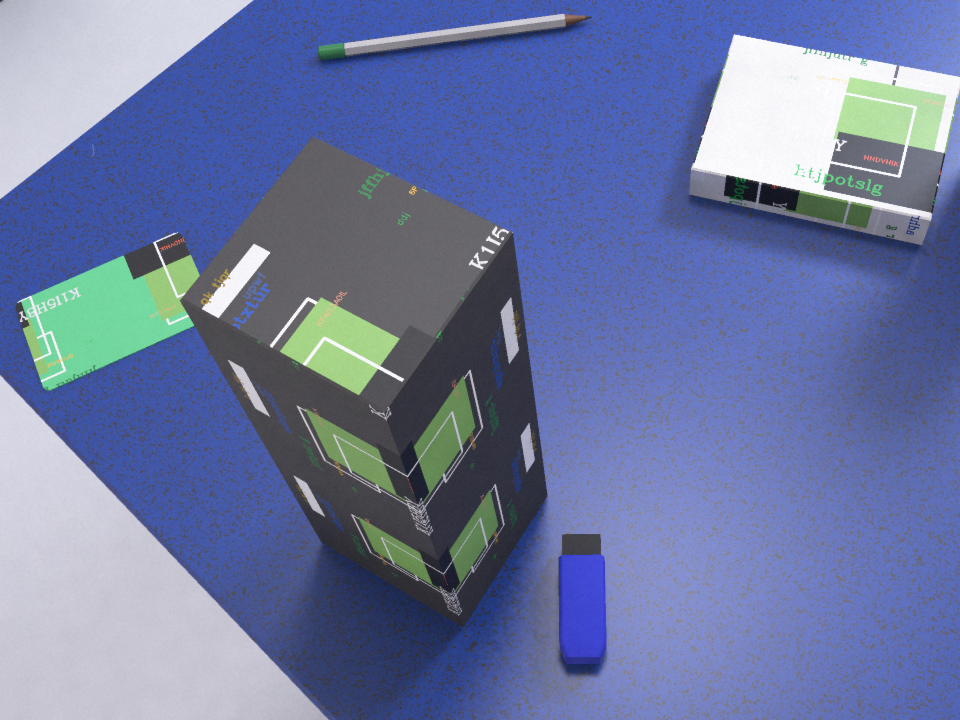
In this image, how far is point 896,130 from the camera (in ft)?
1.994

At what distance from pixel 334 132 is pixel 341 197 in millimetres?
283

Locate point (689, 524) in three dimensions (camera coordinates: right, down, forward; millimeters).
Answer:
(88, 69, 552)

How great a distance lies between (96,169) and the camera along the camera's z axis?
0.669m

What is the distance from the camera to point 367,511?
46.6 centimetres

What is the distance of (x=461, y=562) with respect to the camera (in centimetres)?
49.3

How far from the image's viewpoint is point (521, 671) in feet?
1.738

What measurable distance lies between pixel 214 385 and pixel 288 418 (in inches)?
7.56

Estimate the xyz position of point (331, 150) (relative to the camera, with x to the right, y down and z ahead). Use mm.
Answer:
(-45, -64, 401)

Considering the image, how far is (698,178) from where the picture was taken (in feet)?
2.013

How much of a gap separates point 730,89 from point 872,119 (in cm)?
6.7

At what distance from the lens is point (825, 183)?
23.54 inches

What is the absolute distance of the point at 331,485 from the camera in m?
0.465

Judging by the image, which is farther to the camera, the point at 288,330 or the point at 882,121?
the point at 882,121

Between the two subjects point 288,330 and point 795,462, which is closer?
point 288,330

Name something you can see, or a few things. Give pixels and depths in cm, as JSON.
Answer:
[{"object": "card", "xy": [109, 311], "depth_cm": 62.7}, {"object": "box", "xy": [826, 138], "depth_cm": 60.9}]

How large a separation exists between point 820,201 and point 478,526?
231 mm

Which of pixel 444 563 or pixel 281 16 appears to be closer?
pixel 444 563
